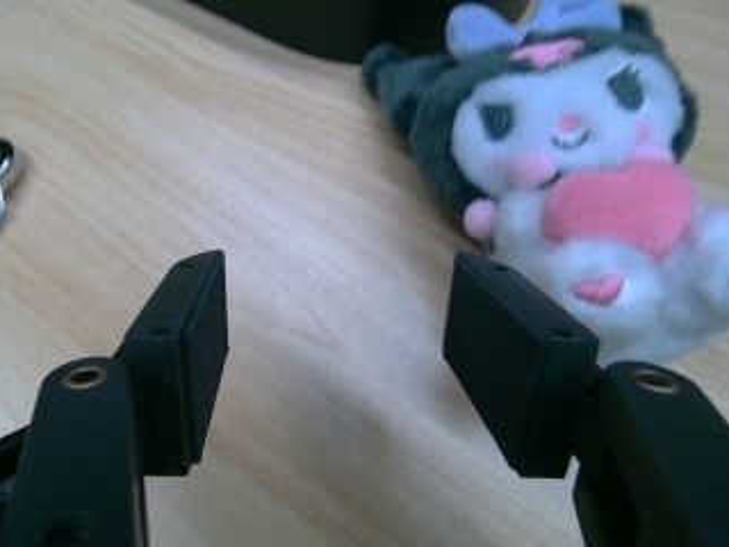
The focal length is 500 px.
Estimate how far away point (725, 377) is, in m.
0.137
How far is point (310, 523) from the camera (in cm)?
11.8
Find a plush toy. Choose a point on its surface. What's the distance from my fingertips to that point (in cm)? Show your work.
Where the fingertips would meet: pixel (336, 302), depth ≈ 11.2 cm
Plush toy: pixel (545, 119), depth ≈ 12.3 cm
Ahead = object depth − fingertip depth = 12.3 − 11.2 = 1.1 cm
Right of the fingertips ≈ 5.3 cm
Down from the fingertips ≈ -4.5 cm
Distance = √(ahead² + right² + down²) = √(1.1² + 5.3² + (-4.5)²) = 7.0 cm
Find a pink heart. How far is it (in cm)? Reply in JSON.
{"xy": [629, 203], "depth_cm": 10.3}
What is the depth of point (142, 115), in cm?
18.2
